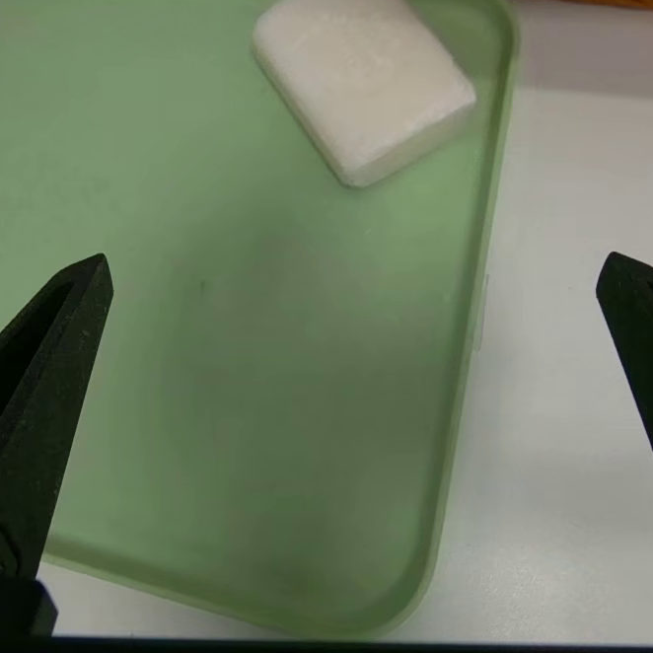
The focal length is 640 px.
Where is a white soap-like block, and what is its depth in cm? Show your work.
Position in the image: (364, 72)
Opposite edges: (296, 117), (427, 27)
Span in the image = sqrt((427 - 296)**2 + (117 - 27)**2) = 159 px
Actual span ~ 6.1 cm
Distance from the camera = focal length * actual span / span in the image = 640 * 6.1 / 159 = 24.6 cm
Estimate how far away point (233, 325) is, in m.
0.258
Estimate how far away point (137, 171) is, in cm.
28.6
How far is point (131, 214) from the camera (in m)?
0.280
